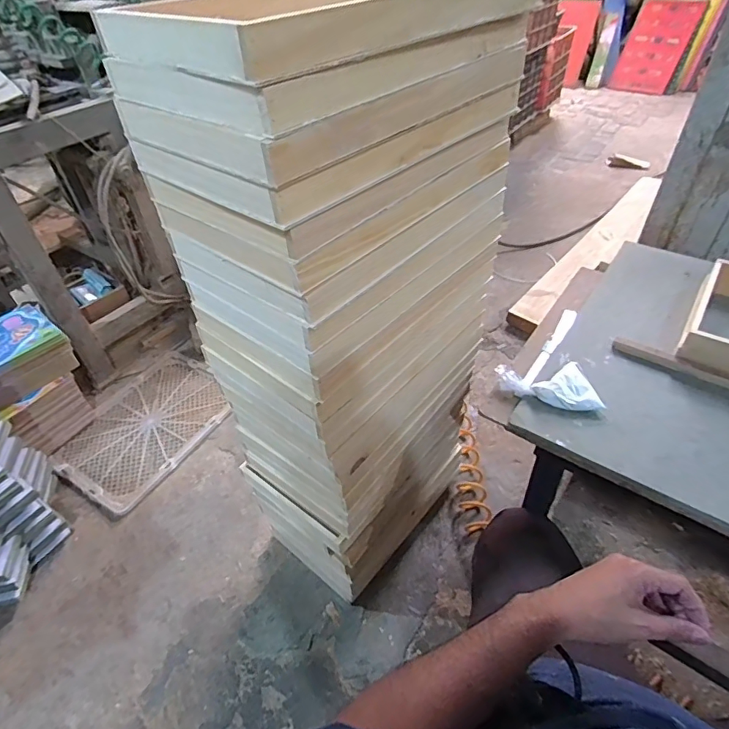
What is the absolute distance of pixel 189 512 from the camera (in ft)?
3.737

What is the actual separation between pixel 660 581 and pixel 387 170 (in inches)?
17.59

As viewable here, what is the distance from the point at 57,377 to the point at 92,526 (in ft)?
1.303

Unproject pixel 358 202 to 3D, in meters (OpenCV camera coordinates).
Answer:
(-0.006, -0.153, 0.438)

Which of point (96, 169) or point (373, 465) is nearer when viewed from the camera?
point (373, 465)

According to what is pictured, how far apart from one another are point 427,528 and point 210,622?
1.623ft

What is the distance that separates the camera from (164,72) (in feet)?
1.282

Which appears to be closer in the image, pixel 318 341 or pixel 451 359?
pixel 318 341

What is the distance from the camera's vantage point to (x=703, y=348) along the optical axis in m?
0.714

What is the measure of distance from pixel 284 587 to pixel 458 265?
2.503 ft

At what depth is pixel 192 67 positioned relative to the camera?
1.183ft

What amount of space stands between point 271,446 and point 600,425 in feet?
1.631

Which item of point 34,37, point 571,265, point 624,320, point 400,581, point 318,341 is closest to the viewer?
point 318,341

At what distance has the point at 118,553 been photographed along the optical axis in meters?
1.064

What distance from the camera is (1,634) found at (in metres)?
0.950

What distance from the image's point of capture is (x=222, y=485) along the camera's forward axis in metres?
1.182

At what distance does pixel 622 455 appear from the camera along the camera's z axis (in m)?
0.638

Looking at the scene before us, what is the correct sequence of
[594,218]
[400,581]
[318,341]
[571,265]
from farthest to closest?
[594,218], [571,265], [400,581], [318,341]

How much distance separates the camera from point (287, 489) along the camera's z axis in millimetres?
789

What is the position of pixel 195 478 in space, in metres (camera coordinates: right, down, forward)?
(-0.435, 0.294, 1.198)

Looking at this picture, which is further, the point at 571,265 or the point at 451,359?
the point at 571,265

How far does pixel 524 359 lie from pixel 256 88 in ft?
2.031

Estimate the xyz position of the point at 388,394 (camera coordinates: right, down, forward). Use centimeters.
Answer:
(3.4, 4.3, 65.6)
